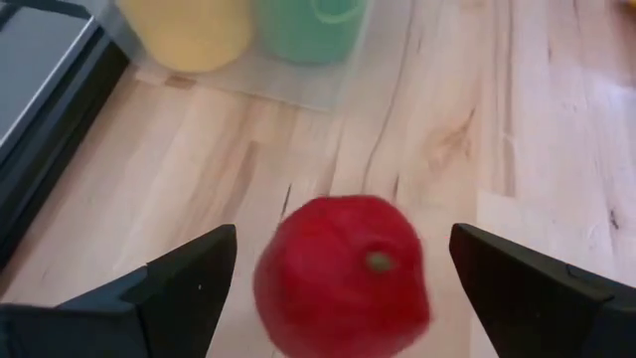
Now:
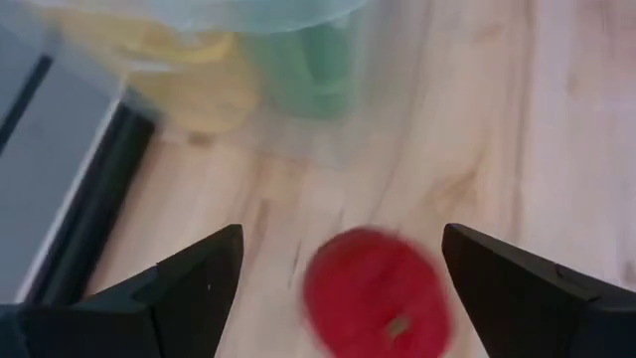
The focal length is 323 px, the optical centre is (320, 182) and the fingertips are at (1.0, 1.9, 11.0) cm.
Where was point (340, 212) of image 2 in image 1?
[334, 157]
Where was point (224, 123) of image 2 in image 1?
[211, 62]
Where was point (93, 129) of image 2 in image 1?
[61, 54]
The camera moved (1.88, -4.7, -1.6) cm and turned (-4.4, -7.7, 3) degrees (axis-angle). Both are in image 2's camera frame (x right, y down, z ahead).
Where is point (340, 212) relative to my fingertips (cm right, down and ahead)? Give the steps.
Same point in image 1: (334, 157)
Lens distortion: small
Corrected for the turn = (334, 157) rotated by (4.4, 7.7, -3) degrees = (376, 129)
Parallax in y = 129 − 212 = -83 px
Pixels from centre = 129 − 182 = -53 px
Depth = (focal length × move down − pixels from centre × move ahead) / parallax = (323 × (-4.7) − (-53) × (-1.6)) / (-83) = (-1518.1 − 84.8) / (-83) = -1602.9 / (-83) = 19.3 cm
Right of the camera = (x − centre x) × depth / focal length = (340 − 320) × 19.3 / 323 = 1.2 cm
Down from the camera = (y − centre y) × depth / focal length = (212 − 182) × 19.3 / 323 = 1.8 cm
From the fingertips = (right, down, depth) − fingertips = (1.2, 1.8, 19.3) − (1.0, 1.9, 11.0) = (0.2, -0.1, 8.3) cm
Would the fingertips close on that exact spot? no
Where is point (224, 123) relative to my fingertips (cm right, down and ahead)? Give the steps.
Same point in image 1: (211, 62)
Lens distortion: small
Corrected for the turn = (211, 62) rotated by (4.4, 7.7, -3) degrees = (248, 43)
Parallax in y = 43 − 123 = -80 px
Pixels from centre = 43 − 182 = -139 px
Depth = (focal length × move down − pixels from centre × move ahead) / parallax = (323 × (-4.7) − (-139) × (-1.6)) / (-80) = (-1518.1 − 222.4) / (-80) = -1740.5 / (-80) = 21.8 cm
Right of the camera = (x − centre x) × depth / focal length = (224 − 320) × 21.8 / 323 = -6.5 cm
Down from the camera = (y − centre y) × depth / focal length = (123 − 182) × 21.8 / 323 = -4.0 cm
From the fingertips = (right, down, depth) − fingertips = (-6.5, -4.0, 21.8) − (1.0, 1.9, 11.0) = (-7.5, -5.9, 10.8) cm
Would the fingertips close on that exact spot? no
